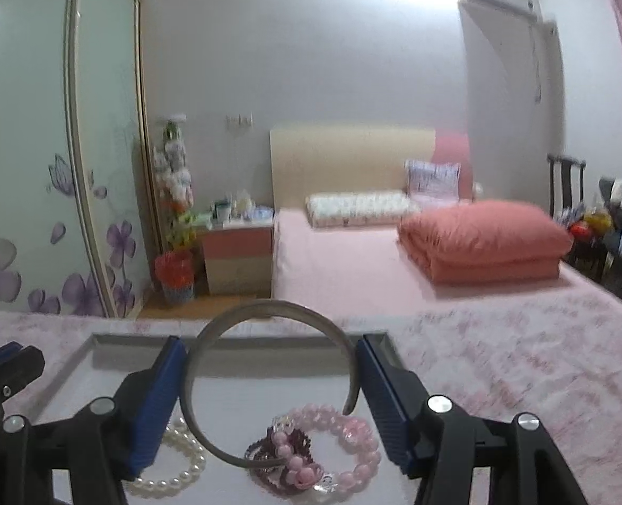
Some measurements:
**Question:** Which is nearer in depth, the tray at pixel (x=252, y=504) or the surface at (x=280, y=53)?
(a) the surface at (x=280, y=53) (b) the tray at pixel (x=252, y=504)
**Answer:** b

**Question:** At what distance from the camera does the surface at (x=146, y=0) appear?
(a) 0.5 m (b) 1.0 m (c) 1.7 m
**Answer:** c

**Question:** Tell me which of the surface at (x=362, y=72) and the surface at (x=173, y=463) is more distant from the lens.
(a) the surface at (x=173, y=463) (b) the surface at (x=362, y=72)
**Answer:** b

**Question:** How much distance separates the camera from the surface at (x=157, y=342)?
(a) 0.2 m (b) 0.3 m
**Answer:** b

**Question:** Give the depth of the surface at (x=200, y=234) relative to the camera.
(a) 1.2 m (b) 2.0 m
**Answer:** b

